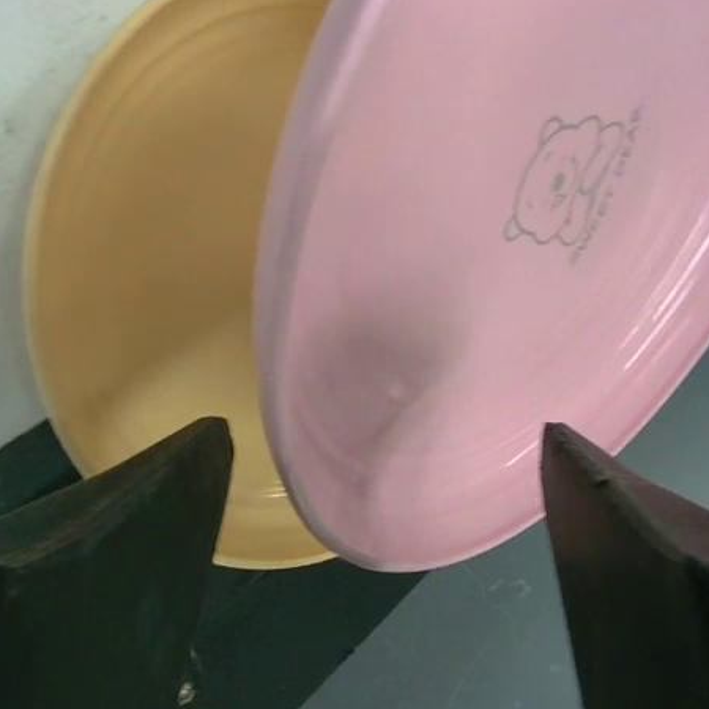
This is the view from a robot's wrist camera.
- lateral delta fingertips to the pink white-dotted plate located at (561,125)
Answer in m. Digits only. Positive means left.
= -0.04
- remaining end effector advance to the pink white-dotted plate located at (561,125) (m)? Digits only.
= 0.06
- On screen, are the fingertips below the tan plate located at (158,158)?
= yes
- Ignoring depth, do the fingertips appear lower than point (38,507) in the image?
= no
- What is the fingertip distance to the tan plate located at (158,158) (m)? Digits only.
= 0.11
